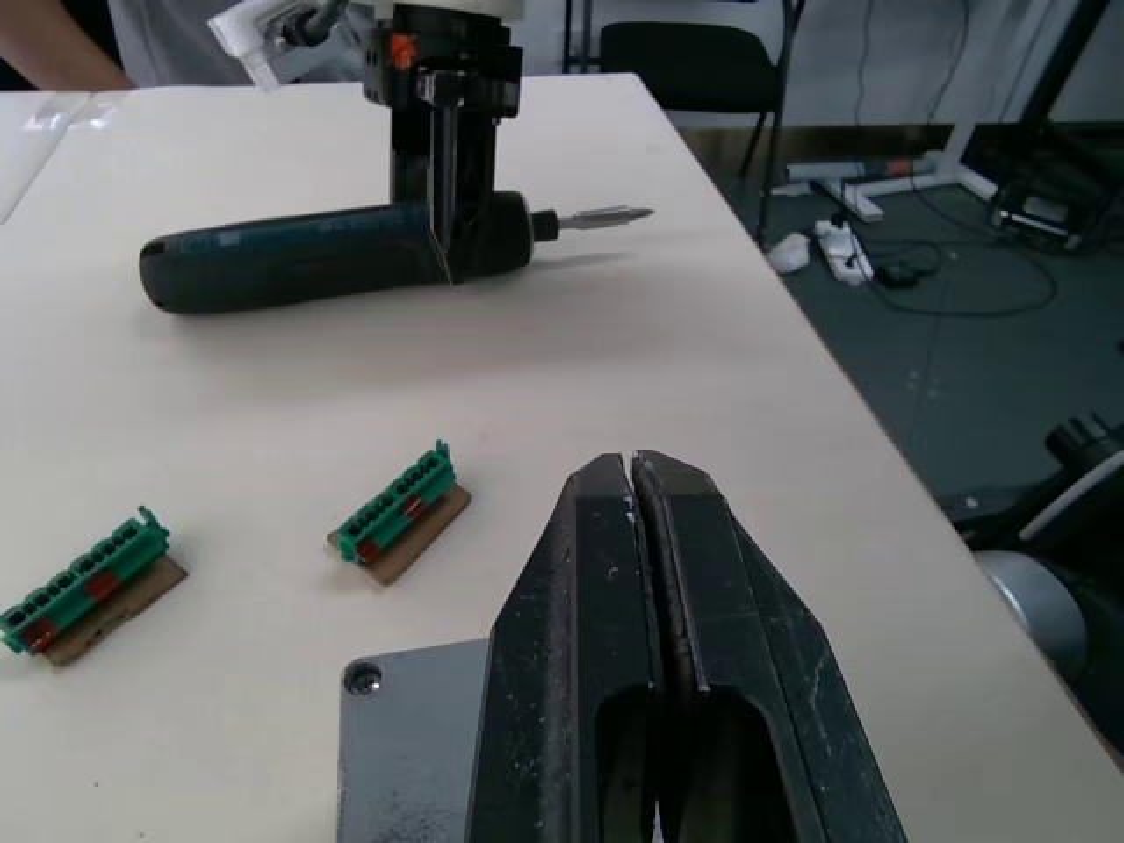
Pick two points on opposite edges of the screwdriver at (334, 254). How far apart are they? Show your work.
Physical span ~ 23.4 cm
Edge pixels: (142, 279), (648, 215)
Span in the image = sqrt((648 - 142)**2 + (279 - 215)**2) = 510 px
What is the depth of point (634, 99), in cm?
46.9
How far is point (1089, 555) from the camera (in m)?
0.343
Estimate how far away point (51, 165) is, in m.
0.394
